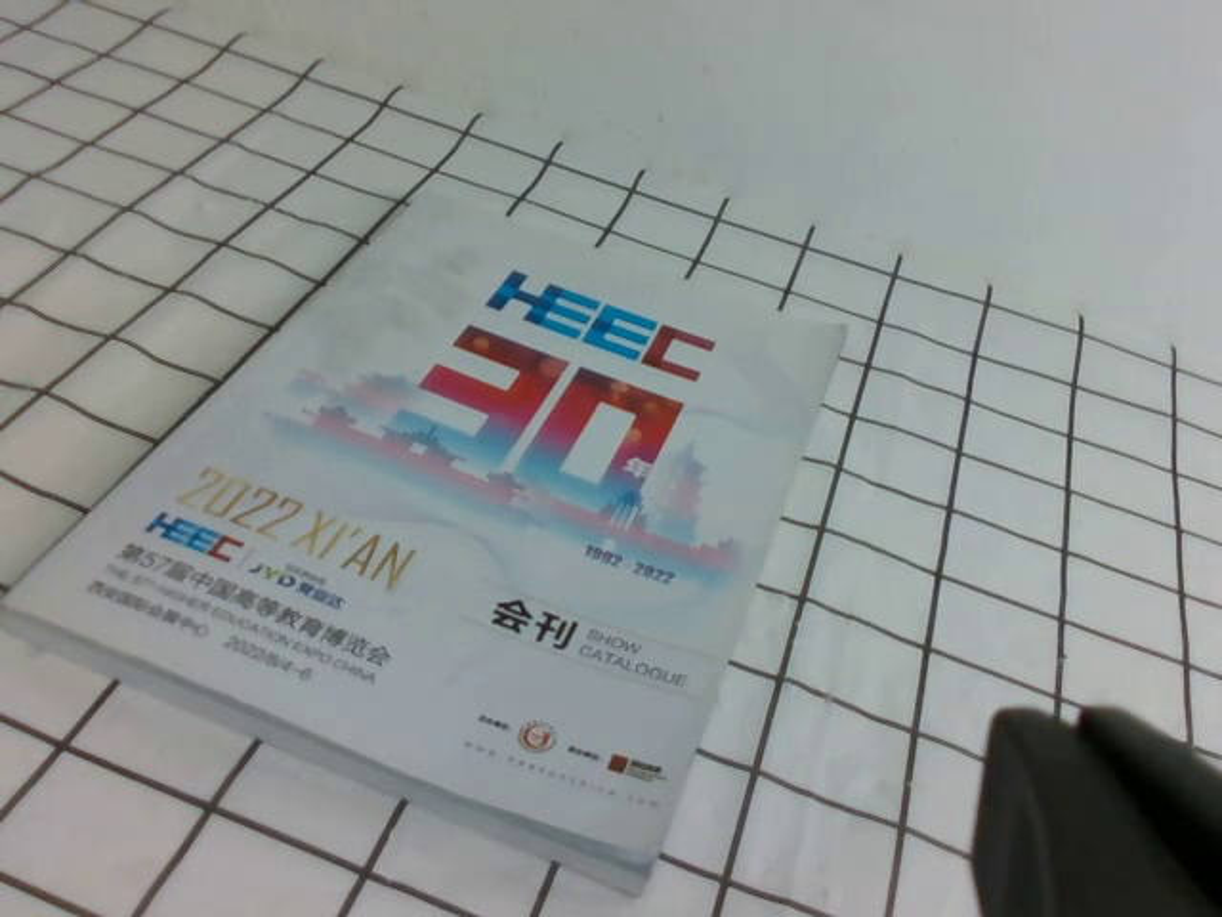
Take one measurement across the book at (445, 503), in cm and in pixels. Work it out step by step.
True size ~ 21.6 cm
Edge pixels: (197, 412), (743, 613)
Size in pixels = sqrt((743 - 197)**2 + (613 - 412)**2) = 582 px
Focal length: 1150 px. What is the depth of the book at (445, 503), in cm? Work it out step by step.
Distance = focal length * true size / size in pixels = 1150 * 21.6 / 582 = 42.7 cm
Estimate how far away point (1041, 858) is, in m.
0.095
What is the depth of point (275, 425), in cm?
43.4
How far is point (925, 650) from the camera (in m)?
0.428
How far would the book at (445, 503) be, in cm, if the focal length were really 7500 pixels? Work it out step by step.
Distance = focal length * true size / size in pixels = 7500 * 21.6 / 582 = 278.4 cm
